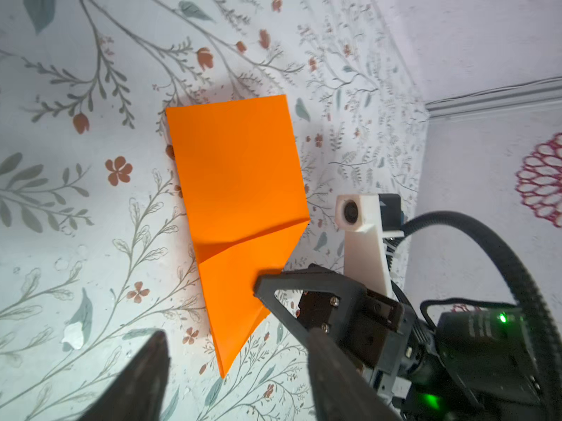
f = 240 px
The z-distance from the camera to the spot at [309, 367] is 9.9 cm.
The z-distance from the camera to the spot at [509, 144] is 66.0 cm.
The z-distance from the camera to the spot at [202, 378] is 20.1 cm.
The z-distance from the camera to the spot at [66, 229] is 11.6 cm.
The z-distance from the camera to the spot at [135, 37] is 13.4 cm.
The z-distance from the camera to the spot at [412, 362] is 22.1 cm.
